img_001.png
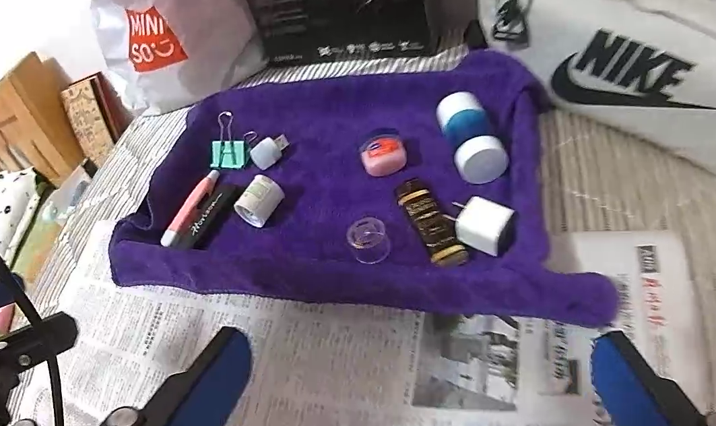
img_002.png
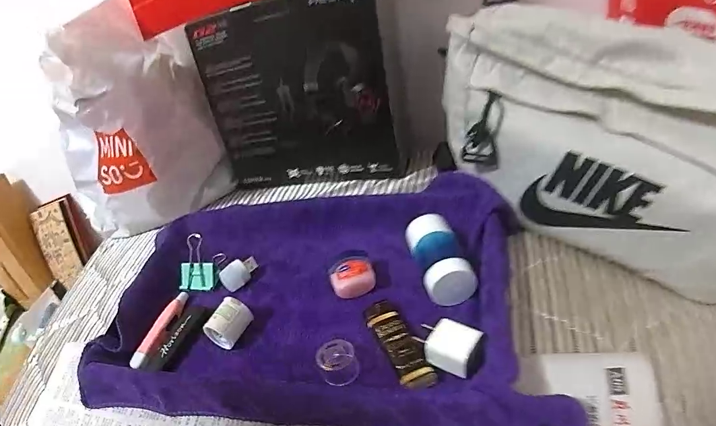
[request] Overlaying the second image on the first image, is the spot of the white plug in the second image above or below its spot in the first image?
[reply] below
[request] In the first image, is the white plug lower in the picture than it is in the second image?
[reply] no
